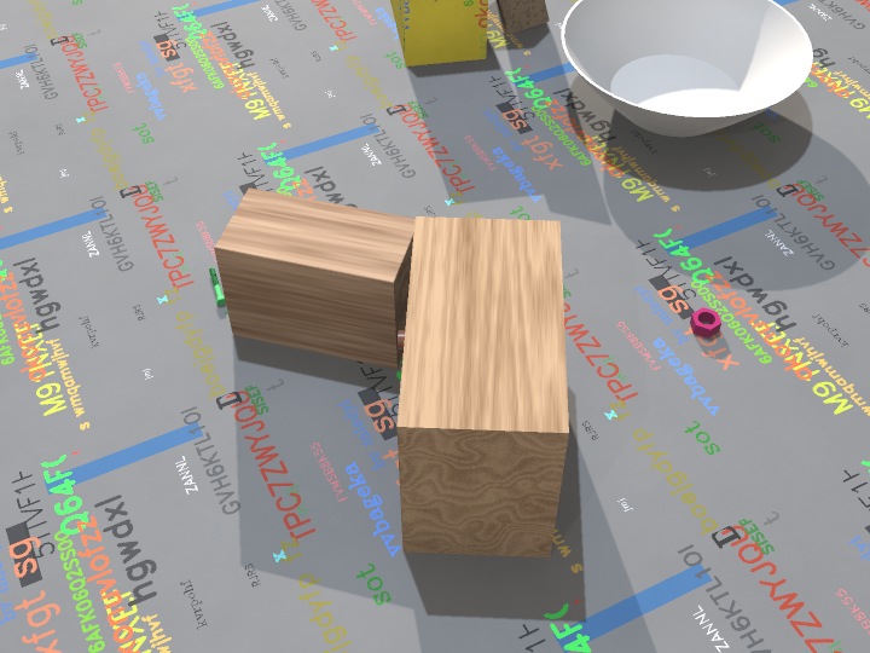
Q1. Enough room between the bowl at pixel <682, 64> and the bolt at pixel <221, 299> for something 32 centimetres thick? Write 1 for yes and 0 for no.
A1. 0

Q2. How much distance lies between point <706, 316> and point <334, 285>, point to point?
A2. 19 centimetres

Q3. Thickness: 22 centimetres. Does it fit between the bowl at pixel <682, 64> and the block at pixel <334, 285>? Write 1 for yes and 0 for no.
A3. 0

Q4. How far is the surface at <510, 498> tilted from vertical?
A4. 0 deg

